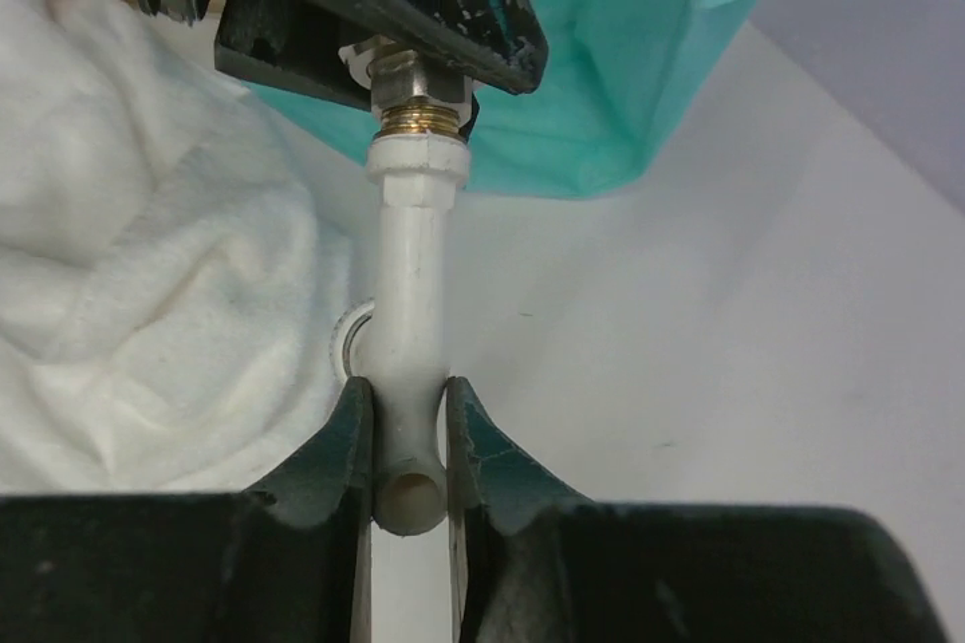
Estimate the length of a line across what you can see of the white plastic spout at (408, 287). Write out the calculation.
Real size ≈ 8.9 cm
Edges: (392, 531), (419, 134)
Size in the image = √((419 − 392)² + (531 − 134)²) = 398 px
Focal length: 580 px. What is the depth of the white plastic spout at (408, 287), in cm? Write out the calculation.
Distance from the camera = focal length × real size / size in the image = 580 × 8.9 / 398 = 13.0 cm
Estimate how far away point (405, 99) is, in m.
0.135
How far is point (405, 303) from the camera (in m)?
0.133
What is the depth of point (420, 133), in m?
0.134
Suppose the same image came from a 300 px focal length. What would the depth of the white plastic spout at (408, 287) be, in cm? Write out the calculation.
Distance from the camera = focal length × real size / size in the image = 300 × 8.9 / 398 = 6.7 cm
